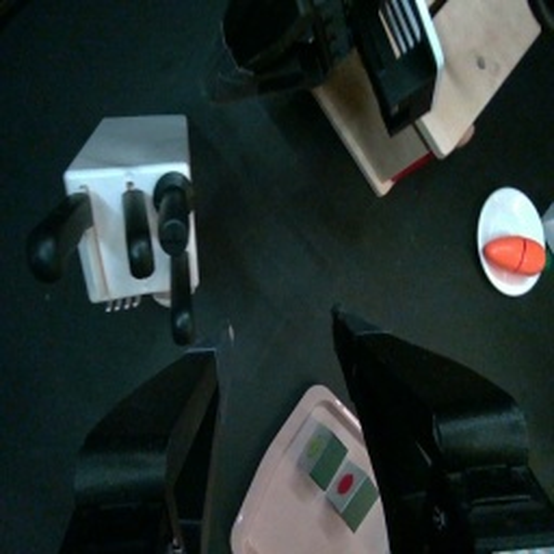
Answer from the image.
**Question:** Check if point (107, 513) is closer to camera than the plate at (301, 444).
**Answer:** Yes

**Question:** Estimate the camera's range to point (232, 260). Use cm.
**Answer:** ~34.0 centimeters

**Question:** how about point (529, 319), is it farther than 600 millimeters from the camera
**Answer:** No

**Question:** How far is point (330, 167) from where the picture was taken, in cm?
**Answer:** ~37.1 centimeters

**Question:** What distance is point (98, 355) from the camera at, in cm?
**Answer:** ~30.6 centimeters

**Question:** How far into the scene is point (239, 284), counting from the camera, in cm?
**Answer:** ~33.9 centimeters

